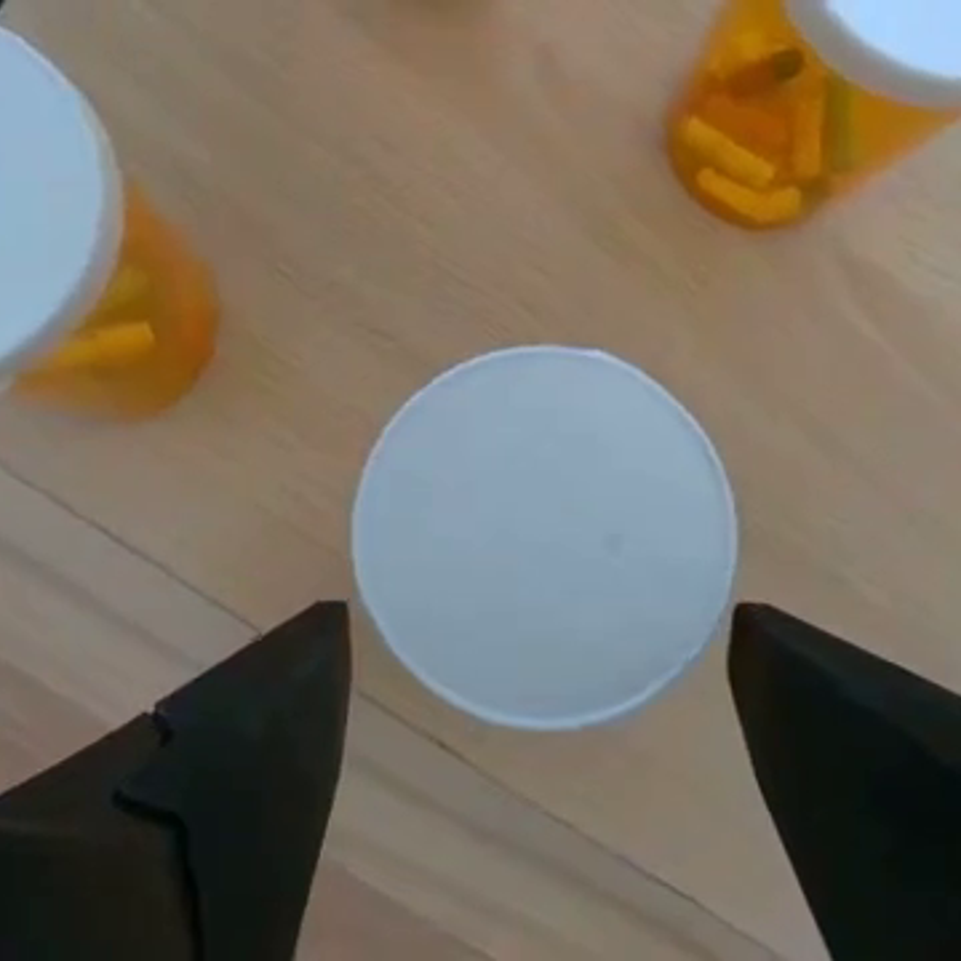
Would going 80 mm forward leave the gripper's fingertips short of the bottle @ (834, 78)?
Answer: No.
Given a maximum fingertip travel of 57 mm, is the round white cap @ (935, 52) out of reach of the gripper?
Answer: Yes.
Could you check whether the bottle @ (834, 78) is right or left of the gripper in this image?
Answer: Right.
